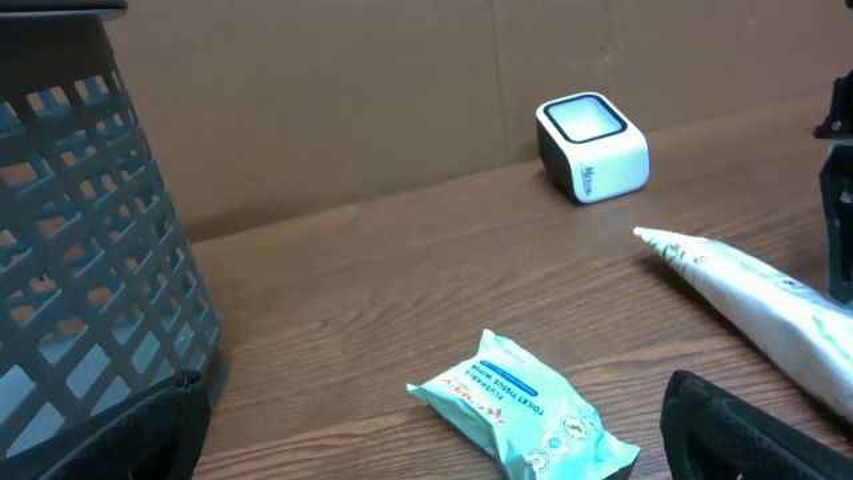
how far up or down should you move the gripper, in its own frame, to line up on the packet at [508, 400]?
You'd move 11.9 centimetres down.
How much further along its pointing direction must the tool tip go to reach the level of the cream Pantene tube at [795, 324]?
Estimated 12.7 centimetres.
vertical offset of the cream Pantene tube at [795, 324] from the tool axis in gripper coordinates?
It's 7.7 centimetres down in the gripper's frame.
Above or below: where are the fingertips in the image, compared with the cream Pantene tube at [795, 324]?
The fingertips appear below the cream Pantene tube at [795, 324] in the image.
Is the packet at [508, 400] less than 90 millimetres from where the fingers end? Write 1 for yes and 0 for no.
0
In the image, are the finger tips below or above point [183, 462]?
In the image, the finger tips are above point [183, 462].
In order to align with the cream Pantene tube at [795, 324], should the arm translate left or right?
That's right.
